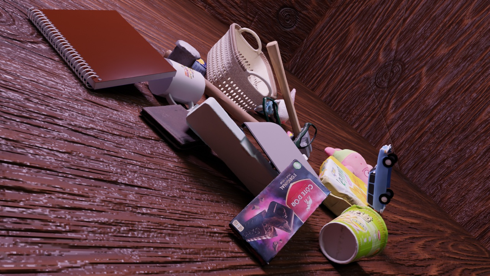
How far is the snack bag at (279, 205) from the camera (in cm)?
49.9
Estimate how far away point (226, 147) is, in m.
0.565
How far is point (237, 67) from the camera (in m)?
0.885
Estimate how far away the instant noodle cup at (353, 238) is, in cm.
62.5
